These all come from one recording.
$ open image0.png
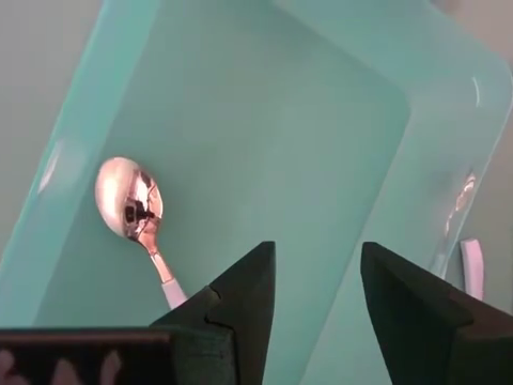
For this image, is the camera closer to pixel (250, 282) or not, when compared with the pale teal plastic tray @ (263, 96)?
yes

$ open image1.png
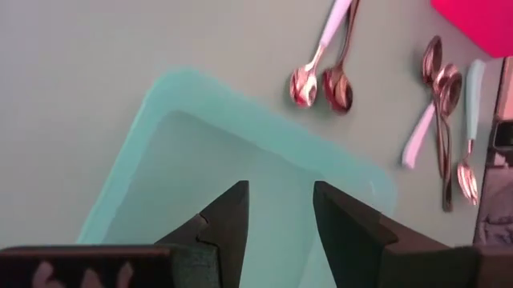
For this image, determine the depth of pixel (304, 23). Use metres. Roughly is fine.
0.25m

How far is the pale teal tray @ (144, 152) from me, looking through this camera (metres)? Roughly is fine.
0.19m

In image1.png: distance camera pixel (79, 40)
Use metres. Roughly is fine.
0.17m

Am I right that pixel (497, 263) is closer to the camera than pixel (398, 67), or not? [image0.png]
no

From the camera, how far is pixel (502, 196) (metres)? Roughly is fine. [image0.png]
0.27m

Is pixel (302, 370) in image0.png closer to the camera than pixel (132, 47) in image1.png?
no

